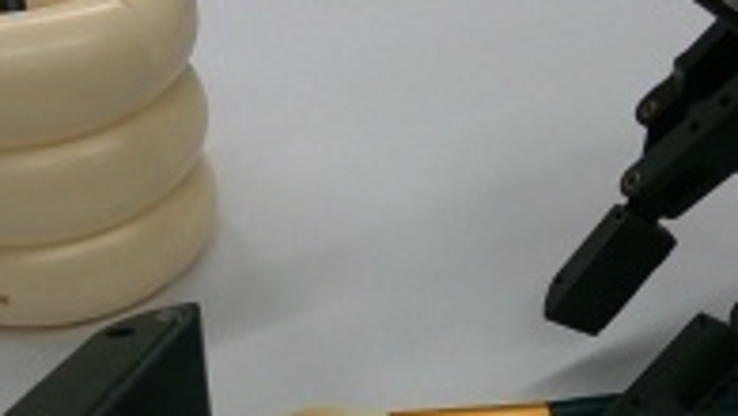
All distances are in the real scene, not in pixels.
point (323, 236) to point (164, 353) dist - 0.220 m.
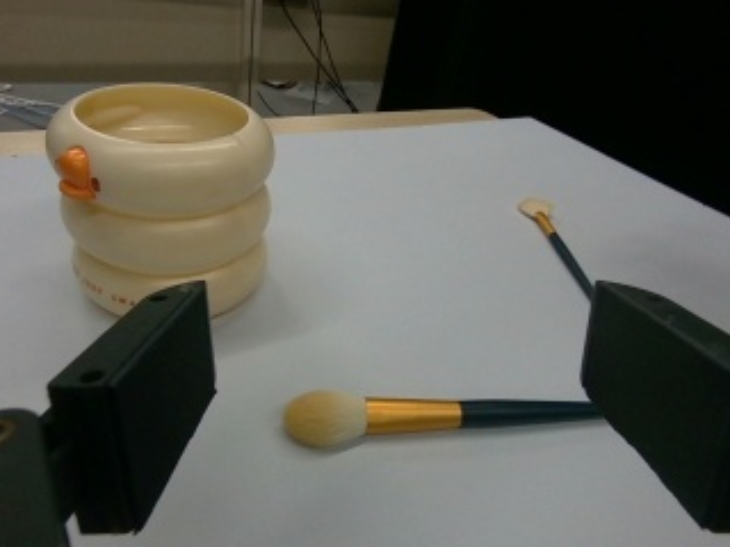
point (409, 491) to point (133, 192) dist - 0.170 m.
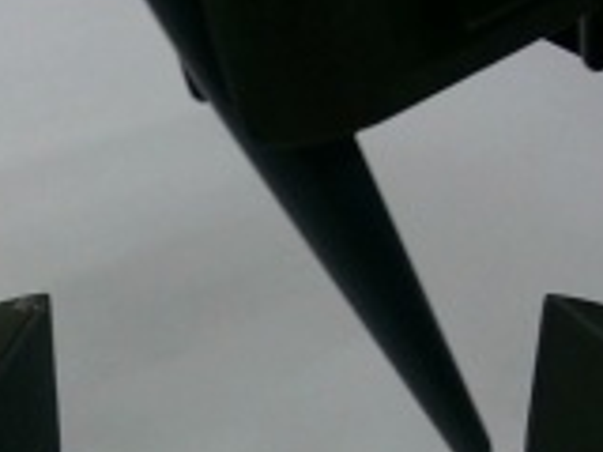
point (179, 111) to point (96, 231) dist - 0.104 m.
